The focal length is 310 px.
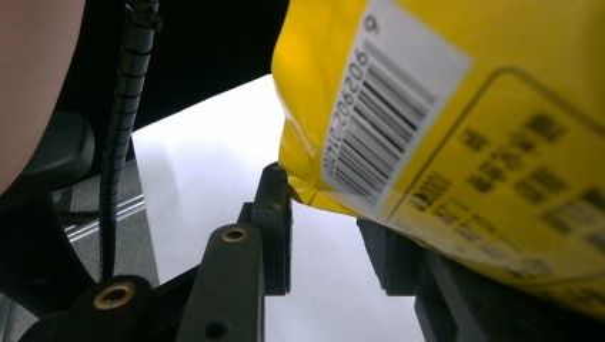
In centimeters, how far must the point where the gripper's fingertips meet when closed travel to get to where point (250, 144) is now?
21.7

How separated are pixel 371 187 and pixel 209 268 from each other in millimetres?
37

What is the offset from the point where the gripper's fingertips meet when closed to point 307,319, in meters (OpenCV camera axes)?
(-0.005, 0.091, 0.089)

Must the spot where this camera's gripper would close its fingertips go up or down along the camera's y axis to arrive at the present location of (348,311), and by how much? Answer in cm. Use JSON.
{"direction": "down", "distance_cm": 8.5}

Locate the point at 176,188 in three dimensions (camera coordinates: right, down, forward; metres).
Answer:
(-0.121, 0.017, 0.297)

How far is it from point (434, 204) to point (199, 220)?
244 millimetres

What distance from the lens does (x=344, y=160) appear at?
0.067 metres

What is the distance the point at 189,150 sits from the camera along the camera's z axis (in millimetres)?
329

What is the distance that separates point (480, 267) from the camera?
0.194 ft

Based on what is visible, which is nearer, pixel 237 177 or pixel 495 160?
pixel 495 160

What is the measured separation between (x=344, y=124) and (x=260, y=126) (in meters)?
0.282

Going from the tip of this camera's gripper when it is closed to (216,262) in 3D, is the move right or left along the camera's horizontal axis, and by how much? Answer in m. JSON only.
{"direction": "left", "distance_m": 0.027}

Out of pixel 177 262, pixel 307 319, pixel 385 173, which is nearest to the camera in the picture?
pixel 385 173

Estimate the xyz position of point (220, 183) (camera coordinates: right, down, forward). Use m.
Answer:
(-0.077, 0.012, 0.292)

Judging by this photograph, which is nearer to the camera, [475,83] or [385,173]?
[475,83]

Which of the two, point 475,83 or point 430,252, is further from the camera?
point 430,252

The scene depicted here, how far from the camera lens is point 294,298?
0.696 ft

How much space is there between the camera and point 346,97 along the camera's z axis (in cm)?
5.7

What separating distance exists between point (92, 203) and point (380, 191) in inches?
54.10

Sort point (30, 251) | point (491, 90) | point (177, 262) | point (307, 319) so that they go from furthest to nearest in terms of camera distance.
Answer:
point (30, 251) → point (177, 262) → point (307, 319) → point (491, 90)

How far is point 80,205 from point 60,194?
126mm

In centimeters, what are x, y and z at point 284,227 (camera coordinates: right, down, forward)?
(-0.5, 1.5, 8.1)

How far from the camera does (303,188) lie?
92mm

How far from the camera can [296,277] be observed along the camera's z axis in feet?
0.729

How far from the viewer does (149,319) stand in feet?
0.195

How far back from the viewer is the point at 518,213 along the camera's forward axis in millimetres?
51

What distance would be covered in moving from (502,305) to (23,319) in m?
1.402
